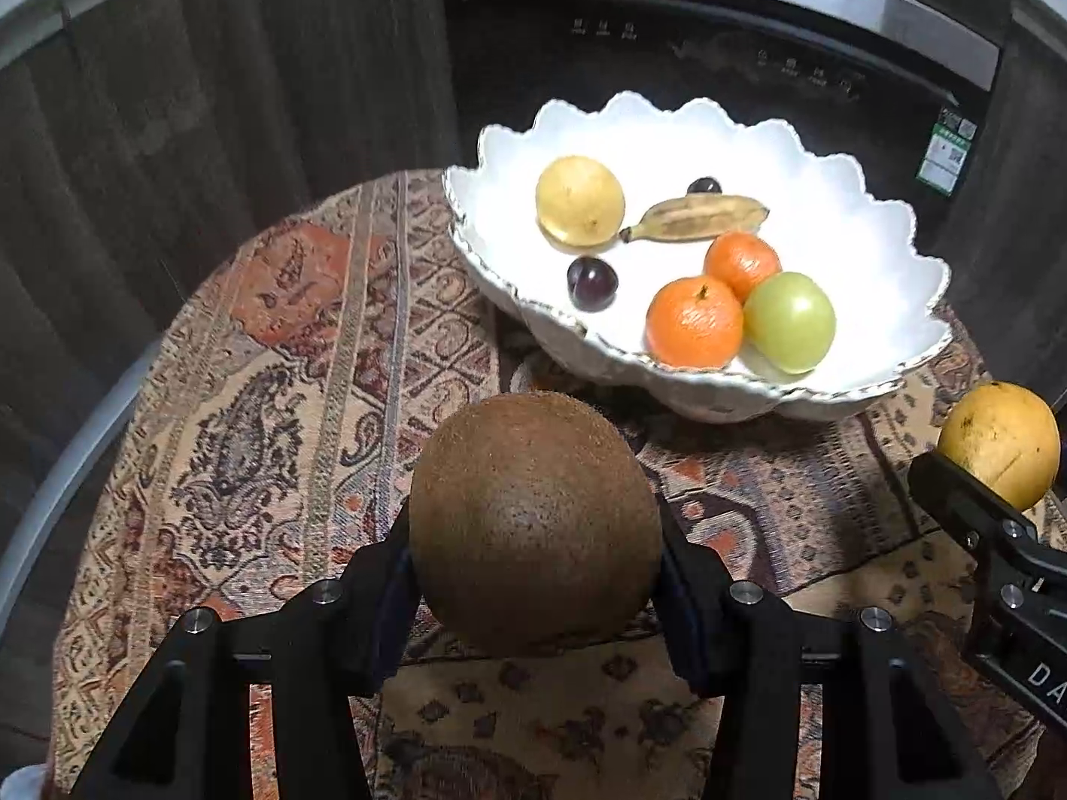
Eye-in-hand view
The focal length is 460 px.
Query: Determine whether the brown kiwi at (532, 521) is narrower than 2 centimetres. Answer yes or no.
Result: No
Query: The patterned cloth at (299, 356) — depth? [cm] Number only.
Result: 23.9
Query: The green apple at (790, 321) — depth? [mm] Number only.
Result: 185
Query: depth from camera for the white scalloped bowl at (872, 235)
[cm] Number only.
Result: 23.2
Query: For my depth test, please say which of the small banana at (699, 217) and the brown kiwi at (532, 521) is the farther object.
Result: small banana
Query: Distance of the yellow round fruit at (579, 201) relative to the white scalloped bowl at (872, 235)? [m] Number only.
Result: 0.197
